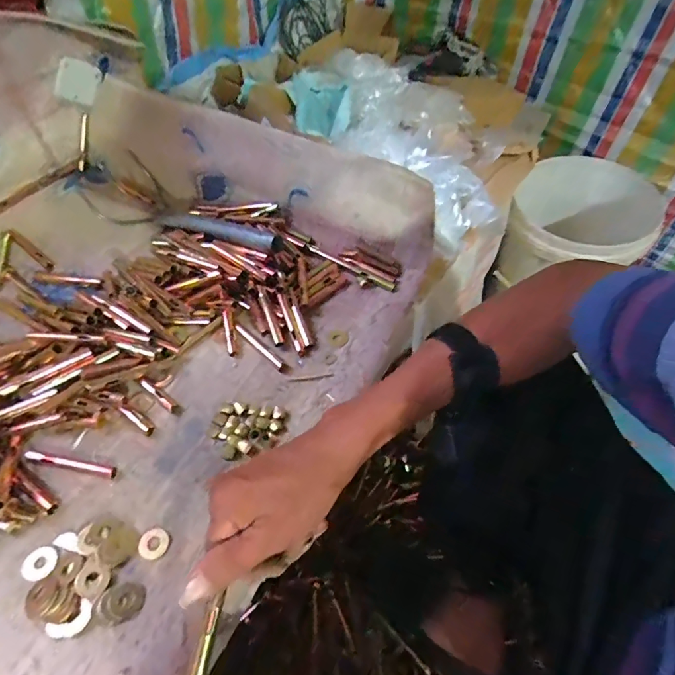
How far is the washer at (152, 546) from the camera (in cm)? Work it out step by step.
Edges: (138, 544), (170, 544)
Physical size ≈ 2.7 cm
Size in pixels = 170 - 138 = 32 px
Focal length ≈ 430 px
Distance from the camera = focal length * physical size / size in pixels = 430 * 2.7 / 32 = 36.3 cm
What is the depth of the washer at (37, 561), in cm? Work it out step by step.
Edges: (23, 578), (56, 548)
Physical size ≈ 3.6 cm
Size in pixels = sqrt((56 - 23)^2 + (578 - 548)^2) = 45 px
Distance from the camera = focal length * physical size / size in pixels = 430 * 3.6 / 45 = 34.4 cm
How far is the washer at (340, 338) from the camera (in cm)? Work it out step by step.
Edges: (329, 338), (349, 338)
Physical size ≈ 2.4 cm
Size in pixels = 349 - 329 = 20 px
Distance from the camera = focal length * physical size / size in pixels = 430 * 2.4 / 20 = 51.6 cm
